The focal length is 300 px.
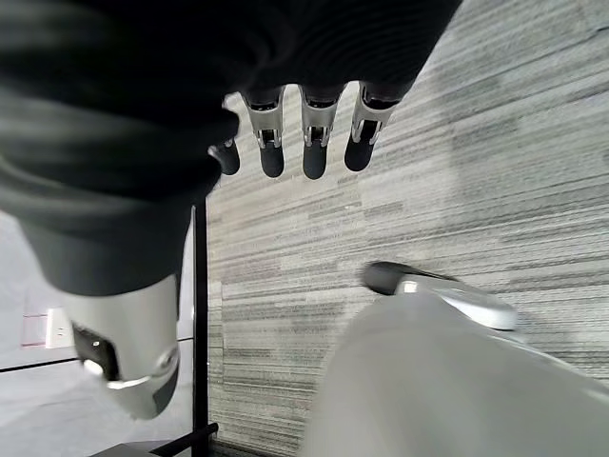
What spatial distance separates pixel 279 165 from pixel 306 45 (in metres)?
0.10

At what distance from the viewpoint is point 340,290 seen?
2.300 ft

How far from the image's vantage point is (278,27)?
6.2 centimetres

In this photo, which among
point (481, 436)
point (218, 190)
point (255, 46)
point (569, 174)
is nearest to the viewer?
point (255, 46)

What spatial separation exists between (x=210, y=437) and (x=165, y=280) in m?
0.91

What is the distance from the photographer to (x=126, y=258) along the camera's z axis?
64 millimetres

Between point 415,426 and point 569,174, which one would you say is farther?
point 569,174

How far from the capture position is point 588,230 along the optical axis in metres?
0.48

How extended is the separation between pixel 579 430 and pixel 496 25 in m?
0.77

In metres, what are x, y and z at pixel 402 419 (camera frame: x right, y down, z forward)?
(0.054, 0.085, 0.145)

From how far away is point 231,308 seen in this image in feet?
2.84

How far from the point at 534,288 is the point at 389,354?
0.47 m

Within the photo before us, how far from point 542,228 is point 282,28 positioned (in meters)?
0.63

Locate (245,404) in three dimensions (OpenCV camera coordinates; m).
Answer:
(-0.117, 0.429, 0.802)

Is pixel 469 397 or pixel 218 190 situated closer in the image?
pixel 469 397

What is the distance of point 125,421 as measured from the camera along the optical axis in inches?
26.00

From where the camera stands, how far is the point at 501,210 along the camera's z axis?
0.55m

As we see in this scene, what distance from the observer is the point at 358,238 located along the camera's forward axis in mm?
692

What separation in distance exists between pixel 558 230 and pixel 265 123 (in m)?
0.59

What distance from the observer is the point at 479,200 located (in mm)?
570

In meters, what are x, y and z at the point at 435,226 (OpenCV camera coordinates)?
(0.291, -0.034, 0.602)

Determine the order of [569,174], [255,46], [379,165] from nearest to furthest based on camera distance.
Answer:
1. [255,46]
2. [569,174]
3. [379,165]
